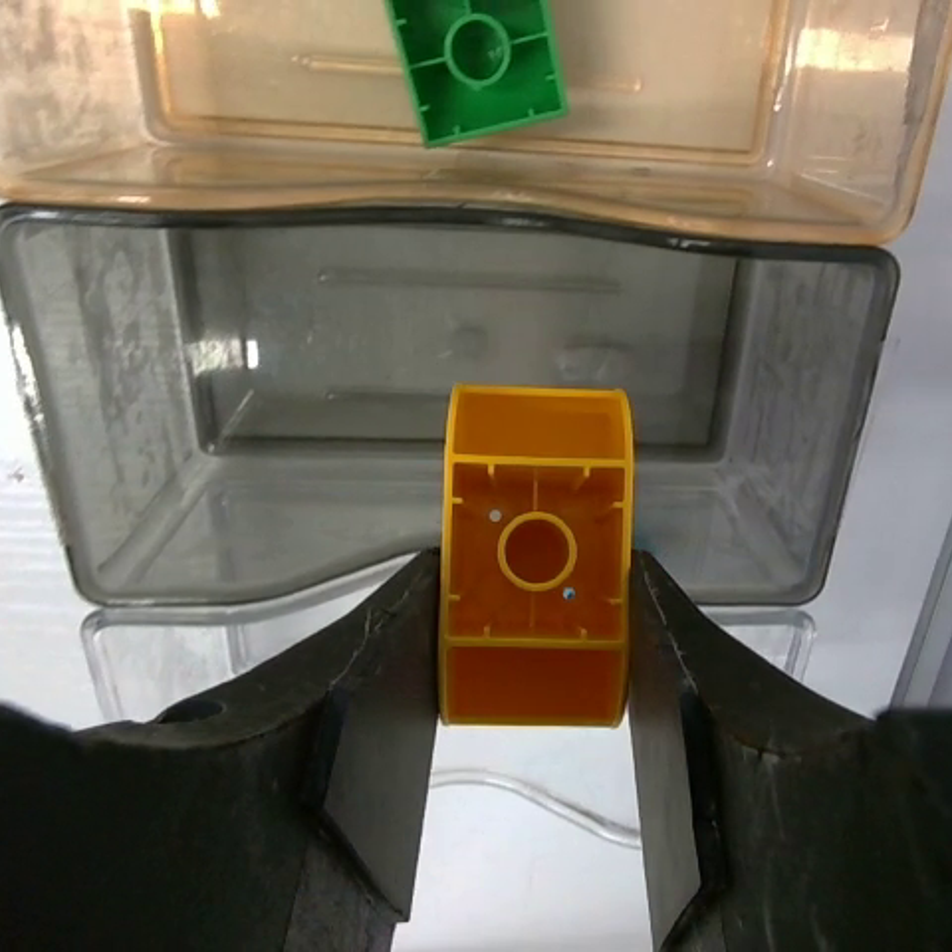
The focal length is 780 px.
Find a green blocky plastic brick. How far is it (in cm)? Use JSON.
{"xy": [478, 58], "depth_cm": 15.9}
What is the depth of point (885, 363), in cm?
22.5
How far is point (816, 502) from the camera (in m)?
0.174
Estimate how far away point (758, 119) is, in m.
0.190
